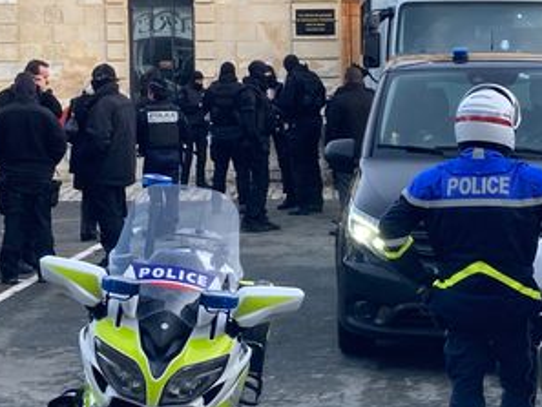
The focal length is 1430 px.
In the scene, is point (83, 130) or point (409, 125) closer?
point (409, 125)

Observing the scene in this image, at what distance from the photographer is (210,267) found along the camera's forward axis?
5.34 metres

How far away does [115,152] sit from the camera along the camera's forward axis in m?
11.4

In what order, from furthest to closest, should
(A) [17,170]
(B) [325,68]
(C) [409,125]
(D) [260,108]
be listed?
(B) [325,68], (D) [260,108], (A) [17,170], (C) [409,125]

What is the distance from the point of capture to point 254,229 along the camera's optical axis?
48.4 ft

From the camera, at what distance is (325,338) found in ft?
29.8

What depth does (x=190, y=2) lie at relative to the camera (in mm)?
20354

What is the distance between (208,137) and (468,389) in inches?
456

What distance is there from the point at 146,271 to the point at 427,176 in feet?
4.05

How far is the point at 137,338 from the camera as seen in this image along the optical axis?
4975 mm

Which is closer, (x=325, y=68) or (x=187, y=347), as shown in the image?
(x=187, y=347)

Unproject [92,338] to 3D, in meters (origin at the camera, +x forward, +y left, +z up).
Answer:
(5.12, 0.63, -0.48)

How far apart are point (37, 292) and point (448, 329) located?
19.0 ft

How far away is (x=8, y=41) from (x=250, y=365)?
50.9 feet

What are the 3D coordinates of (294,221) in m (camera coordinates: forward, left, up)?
(15.66, -0.26, -0.20)

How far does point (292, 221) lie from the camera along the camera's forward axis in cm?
1567

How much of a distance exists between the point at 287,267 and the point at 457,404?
21.3ft

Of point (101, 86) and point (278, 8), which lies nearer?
point (101, 86)

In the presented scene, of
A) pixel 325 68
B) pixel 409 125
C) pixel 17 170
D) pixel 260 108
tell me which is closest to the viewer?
pixel 409 125

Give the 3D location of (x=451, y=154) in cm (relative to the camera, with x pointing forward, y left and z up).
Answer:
(868, -110, 30)

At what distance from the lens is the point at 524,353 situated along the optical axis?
18.6ft

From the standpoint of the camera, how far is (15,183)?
36.6 feet

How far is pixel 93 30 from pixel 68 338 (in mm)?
11653
